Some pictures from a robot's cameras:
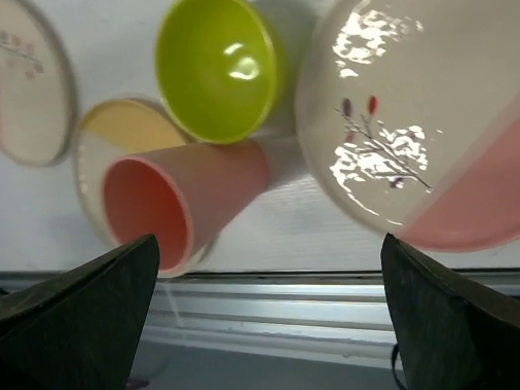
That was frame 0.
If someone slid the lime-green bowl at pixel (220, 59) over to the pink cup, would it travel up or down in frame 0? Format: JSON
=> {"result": "down"}
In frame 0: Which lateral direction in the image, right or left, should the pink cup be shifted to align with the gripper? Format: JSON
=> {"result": "right"}
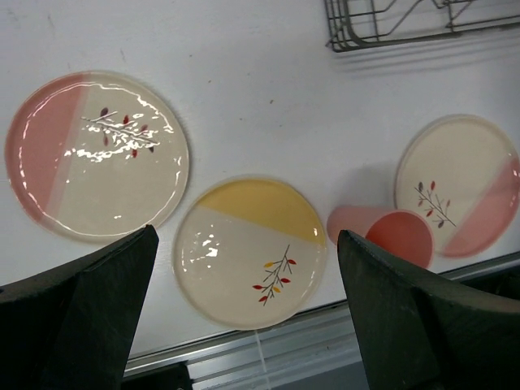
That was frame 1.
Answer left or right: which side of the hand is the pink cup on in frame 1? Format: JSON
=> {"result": "right"}
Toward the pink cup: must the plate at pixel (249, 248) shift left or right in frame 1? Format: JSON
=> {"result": "right"}
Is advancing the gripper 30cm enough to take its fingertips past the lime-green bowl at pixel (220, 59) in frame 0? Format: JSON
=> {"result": true}
